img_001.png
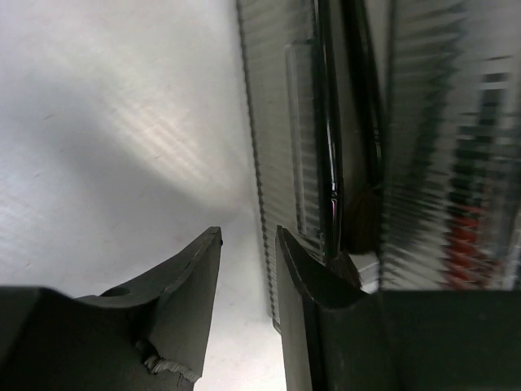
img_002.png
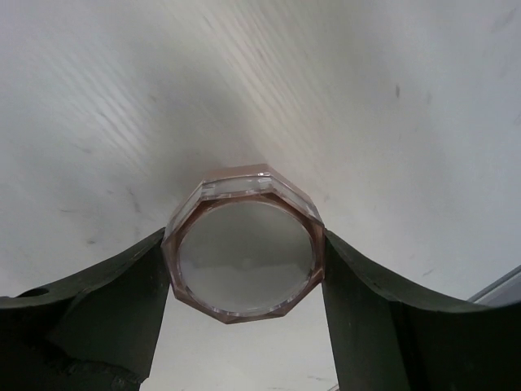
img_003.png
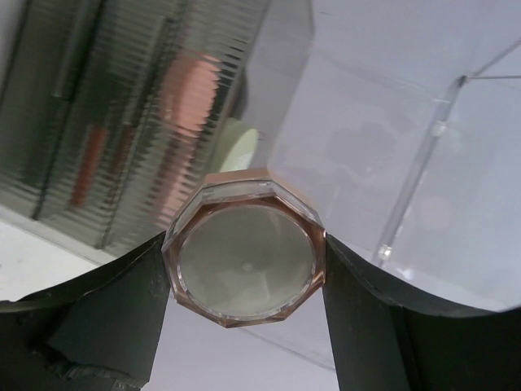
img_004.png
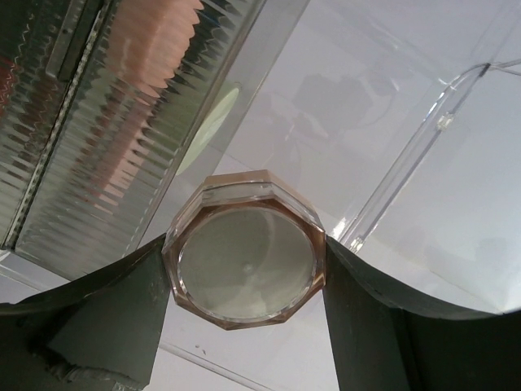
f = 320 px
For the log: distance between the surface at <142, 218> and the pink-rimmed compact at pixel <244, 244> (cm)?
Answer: Around 4.4 centimetres.
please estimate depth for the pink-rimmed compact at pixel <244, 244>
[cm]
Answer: About 13.6 centimetres.
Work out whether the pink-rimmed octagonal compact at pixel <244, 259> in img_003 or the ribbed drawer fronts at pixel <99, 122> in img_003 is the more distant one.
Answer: The ribbed drawer fronts are deeper.
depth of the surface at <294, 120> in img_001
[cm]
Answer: About 12.6 centimetres from the camera.
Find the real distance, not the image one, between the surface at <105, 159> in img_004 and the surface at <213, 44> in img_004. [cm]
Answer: ~5.9 centimetres
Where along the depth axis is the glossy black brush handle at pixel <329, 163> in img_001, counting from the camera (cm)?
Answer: 12.2 centimetres.
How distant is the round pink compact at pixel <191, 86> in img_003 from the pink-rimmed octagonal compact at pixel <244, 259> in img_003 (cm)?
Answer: Looks like 12.5 centimetres.
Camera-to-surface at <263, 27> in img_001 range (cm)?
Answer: Roughly 13.0 centimetres from the viewpoint.
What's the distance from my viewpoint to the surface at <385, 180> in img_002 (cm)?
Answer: It's roughly 20.7 centimetres from the lens.
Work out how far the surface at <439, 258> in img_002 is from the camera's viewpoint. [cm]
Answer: Estimated at 24.4 centimetres.
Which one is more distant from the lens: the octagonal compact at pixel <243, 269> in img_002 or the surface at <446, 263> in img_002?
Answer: The surface at <446, 263> in img_002.
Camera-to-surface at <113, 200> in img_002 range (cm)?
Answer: Depth: 17.8 centimetres.
